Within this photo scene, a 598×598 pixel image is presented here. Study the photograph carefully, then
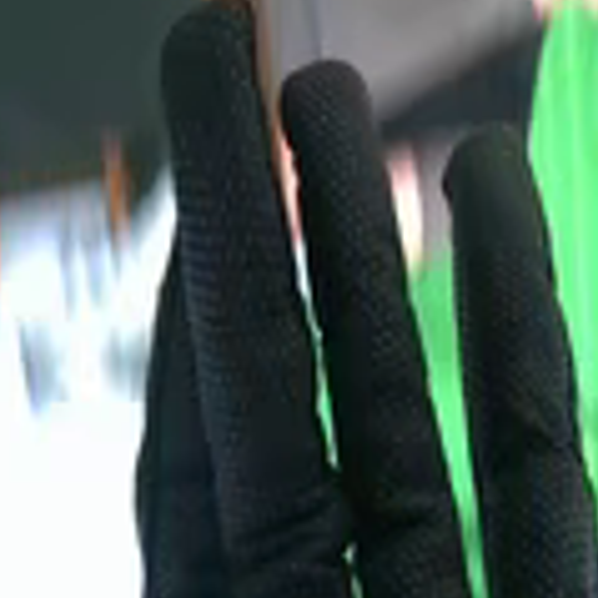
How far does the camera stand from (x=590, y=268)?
1.383 m

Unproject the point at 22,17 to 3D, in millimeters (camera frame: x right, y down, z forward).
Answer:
(-106, -60, 243)

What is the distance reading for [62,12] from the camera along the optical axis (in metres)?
0.266

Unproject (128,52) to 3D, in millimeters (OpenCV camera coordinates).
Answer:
(-84, -69, 307)

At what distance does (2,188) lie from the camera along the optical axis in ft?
0.739

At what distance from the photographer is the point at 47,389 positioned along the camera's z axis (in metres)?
0.239

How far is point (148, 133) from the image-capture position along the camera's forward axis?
316 millimetres

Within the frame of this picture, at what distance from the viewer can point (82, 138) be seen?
270mm

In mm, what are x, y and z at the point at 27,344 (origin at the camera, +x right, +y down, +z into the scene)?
(-101, 10, 230)

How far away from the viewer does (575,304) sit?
4.616 feet

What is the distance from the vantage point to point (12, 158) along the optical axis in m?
0.231

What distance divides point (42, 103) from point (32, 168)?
0.059ft

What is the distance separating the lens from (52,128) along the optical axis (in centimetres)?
25.3
